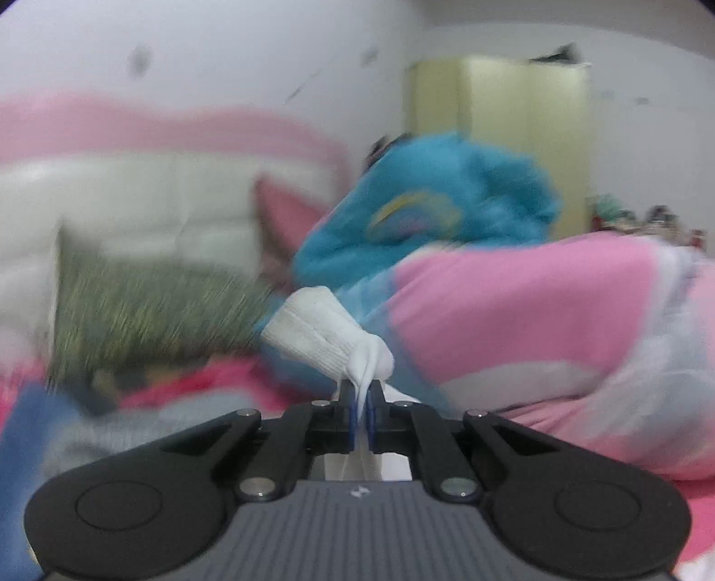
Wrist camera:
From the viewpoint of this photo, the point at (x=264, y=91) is 977 mm away.
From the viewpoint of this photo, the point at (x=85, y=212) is 528 mm away.
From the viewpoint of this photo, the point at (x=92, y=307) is 416 mm away.
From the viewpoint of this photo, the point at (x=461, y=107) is 1660 mm away.
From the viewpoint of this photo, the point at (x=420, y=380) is 323 mm away.
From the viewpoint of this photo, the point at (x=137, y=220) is 639 mm away.
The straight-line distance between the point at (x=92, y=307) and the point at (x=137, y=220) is 298 mm.
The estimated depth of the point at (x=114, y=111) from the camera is 565 mm.
